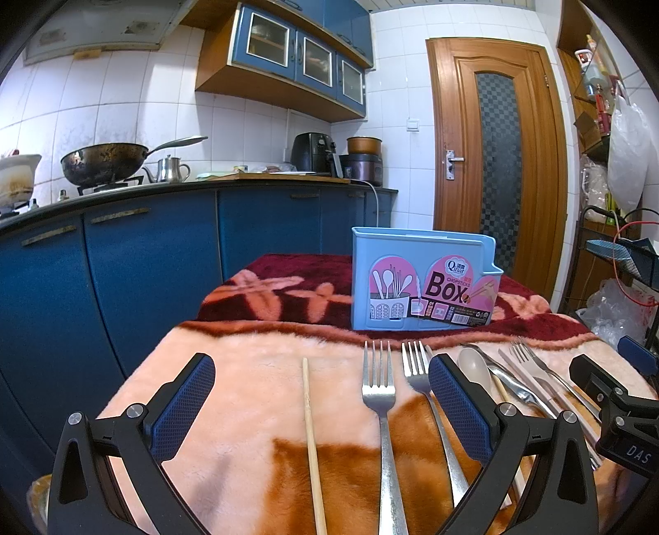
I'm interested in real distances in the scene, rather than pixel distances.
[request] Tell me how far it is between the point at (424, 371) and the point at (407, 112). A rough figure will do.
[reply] About 67 inches
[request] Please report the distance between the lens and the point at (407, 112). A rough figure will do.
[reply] About 53 inches
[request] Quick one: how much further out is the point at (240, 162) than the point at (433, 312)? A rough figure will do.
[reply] About 36 inches
